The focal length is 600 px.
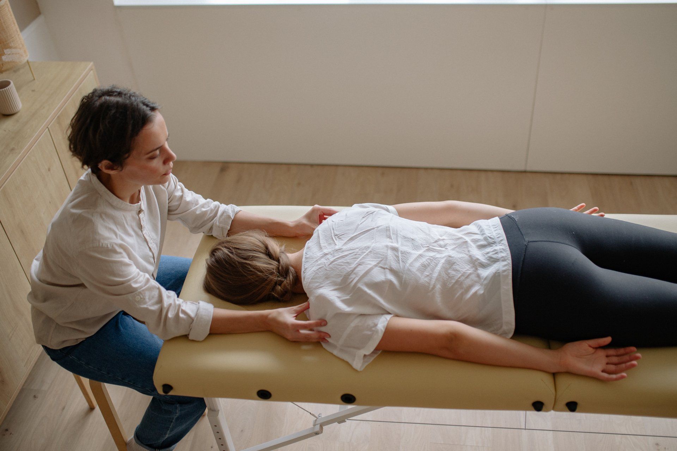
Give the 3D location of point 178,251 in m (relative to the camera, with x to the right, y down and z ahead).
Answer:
(-0.65, 0.10, 2.46)

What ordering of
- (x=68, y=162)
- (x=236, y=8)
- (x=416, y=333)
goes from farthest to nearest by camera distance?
1. (x=236, y=8)
2. (x=68, y=162)
3. (x=416, y=333)

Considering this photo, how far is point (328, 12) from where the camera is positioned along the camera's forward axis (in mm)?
2469

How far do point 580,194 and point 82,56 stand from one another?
2.31m

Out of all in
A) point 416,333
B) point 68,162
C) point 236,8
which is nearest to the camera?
point 416,333

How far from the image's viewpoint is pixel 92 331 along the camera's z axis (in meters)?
1.51

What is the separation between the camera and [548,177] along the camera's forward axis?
276cm

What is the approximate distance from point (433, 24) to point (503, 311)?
4.87 ft

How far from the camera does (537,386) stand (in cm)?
128

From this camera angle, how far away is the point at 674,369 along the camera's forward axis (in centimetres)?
130

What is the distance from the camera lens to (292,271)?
1499 millimetres

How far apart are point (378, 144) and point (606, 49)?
3.38ft

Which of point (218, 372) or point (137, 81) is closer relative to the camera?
point (218, 372)

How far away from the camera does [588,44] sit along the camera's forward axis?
95.3 inches

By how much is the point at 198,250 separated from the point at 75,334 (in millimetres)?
384

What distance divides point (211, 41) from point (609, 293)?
1949 millimetres

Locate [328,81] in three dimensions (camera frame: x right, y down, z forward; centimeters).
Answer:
(-4, -63, 265)

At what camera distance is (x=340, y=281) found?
1.39m

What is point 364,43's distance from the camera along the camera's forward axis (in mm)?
2523

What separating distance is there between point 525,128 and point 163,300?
188cm

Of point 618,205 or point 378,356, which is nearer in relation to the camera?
point 378,356

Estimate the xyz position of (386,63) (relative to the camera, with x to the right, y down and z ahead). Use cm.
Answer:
(21, -69, 257)
